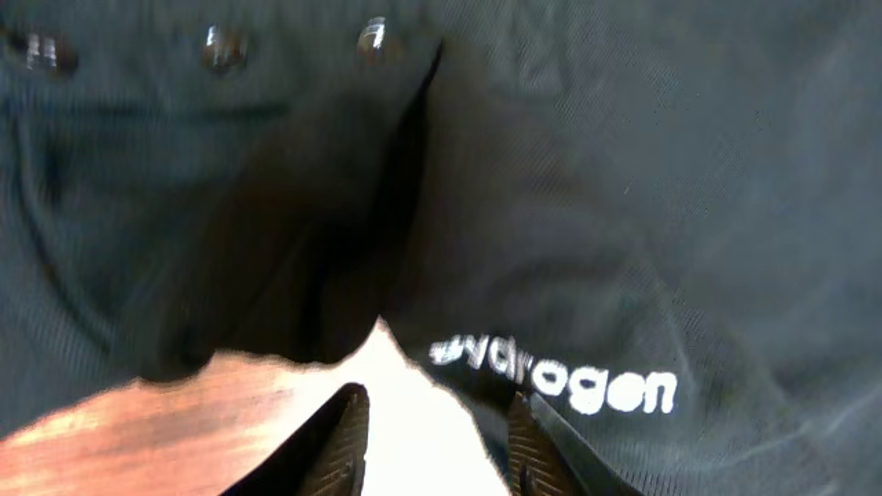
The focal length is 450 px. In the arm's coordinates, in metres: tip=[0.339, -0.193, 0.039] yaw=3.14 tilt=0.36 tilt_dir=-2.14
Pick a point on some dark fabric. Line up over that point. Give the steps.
Dark fabric: at (596, 208)
Spot straight below the gripper: (410, 335)
Offset right in the picture ≈ 0.060 m
Offset up in the picture ≈ 0.040 m
Picture right, in the arm's axes = (cos(yaw), sin(yaw)) = (cos(3.14), sin(3.14)) = (-1.000, 0.002)
Picture up, in the arm's axes = (-sin(yaw), cos(yaw)) = (-0.002, -1.000)
Move = offset right × picture right + offset up × picture up = 0.060 × (-1.000, 0.002) + 0.040 × (-0.002, -1.000) = (-0.060, -0.040) m
New position = tip + move = (0.339, -0.193) + (-0.060, -0.040) = (0.279, -0.233) m
Distance to move = √((-0.060)² + (-0.040)²) = 0.072 m
Already lined up (within 0.02 m)? 0.072 ≥ 0.02, so no
